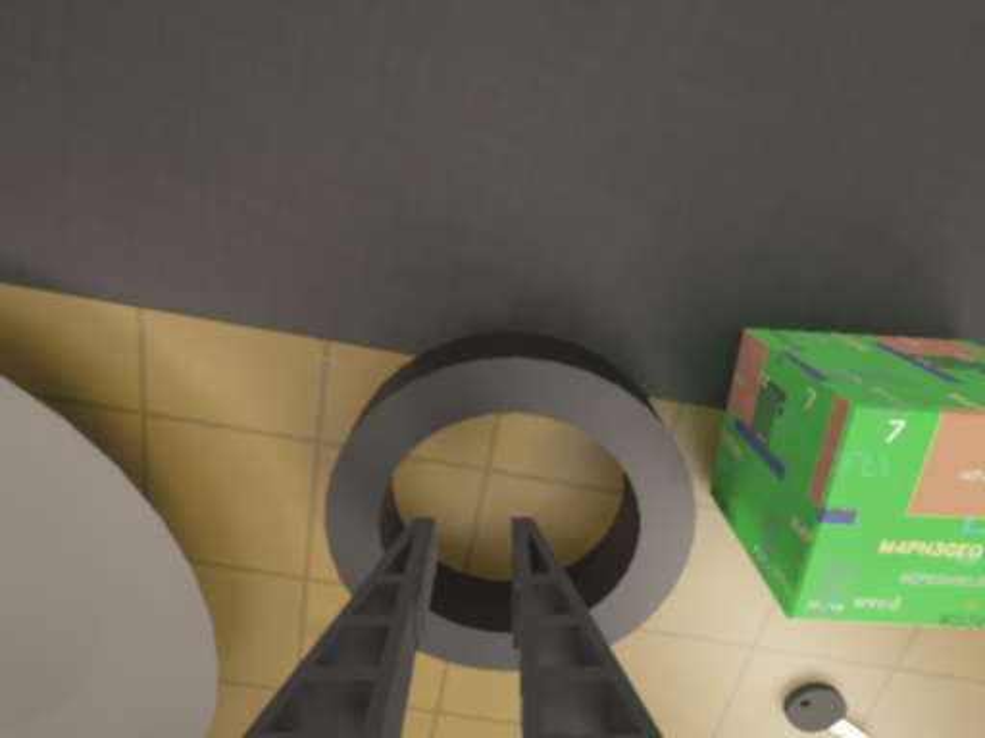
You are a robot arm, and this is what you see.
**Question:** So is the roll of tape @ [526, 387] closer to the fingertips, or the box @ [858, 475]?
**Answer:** the roll of tape

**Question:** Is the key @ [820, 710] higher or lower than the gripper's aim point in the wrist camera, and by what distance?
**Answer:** down: 91 mm

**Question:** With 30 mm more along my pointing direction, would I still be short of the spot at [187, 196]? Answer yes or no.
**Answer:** no

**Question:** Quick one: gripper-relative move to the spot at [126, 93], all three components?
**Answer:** left: 90 mm, up: 122 mm, forward: 17 mm

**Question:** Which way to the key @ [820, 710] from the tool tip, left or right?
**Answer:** right

